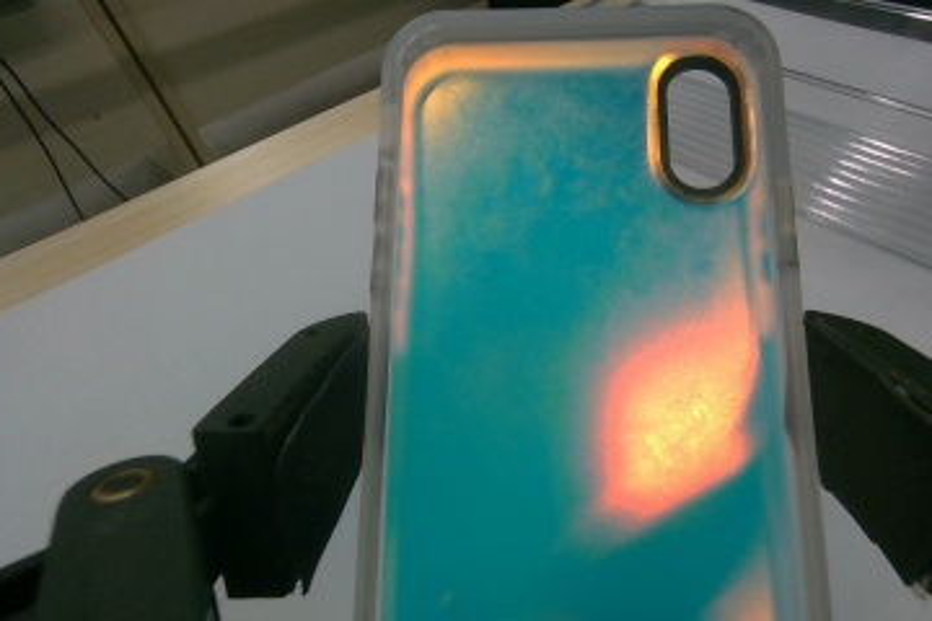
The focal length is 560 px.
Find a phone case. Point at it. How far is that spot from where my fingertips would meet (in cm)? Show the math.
Where the fingertips would meet: pixel (576, 348), depth ≈ 11.4 cm
Phone case: pixel (591, 487), depth ≈ 8.2 cm
Forward = object depth − fingertip depth = 8.2 − 11.4 = -3.2 cm
Right of the fingertips ≈ 0.0 cm
Down from the fingertips ≈ 1.8 cm
Distance = √(forward² + right² + down²) = √((-3.2)² + 0.0² + 1.8²) = 3.7 cm
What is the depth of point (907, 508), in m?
0.072
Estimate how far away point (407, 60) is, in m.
0.091
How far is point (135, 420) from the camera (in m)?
0.247
